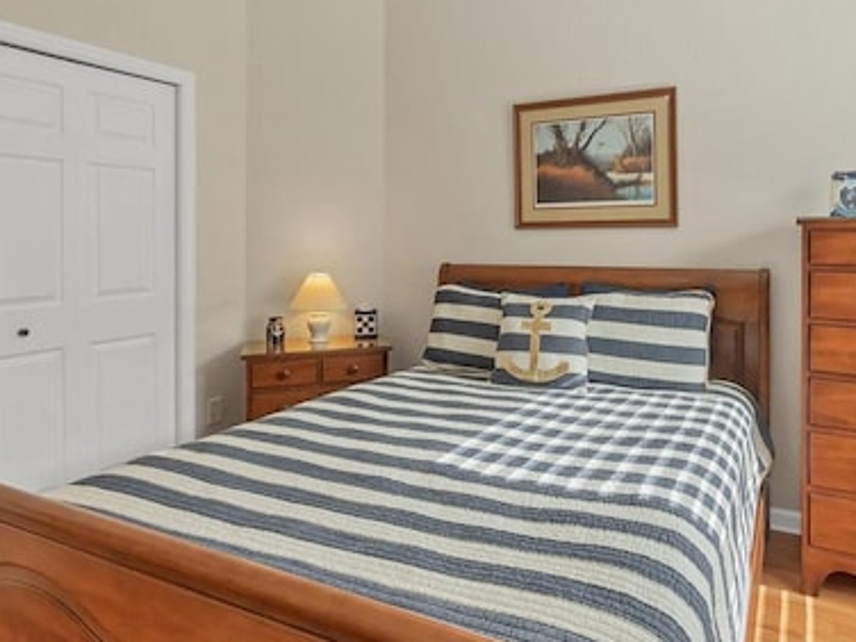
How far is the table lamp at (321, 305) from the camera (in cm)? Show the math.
Endpoints: (317, 271), (317, 348)
Physical size ≈ 38.4 cm
Size in pixels = 348 - 271 = 77 px
Focal length ≈ 640 px
Depth = focal length × physical size / size in pixels = 640 × 38.4 / 77 = 319.2 cm
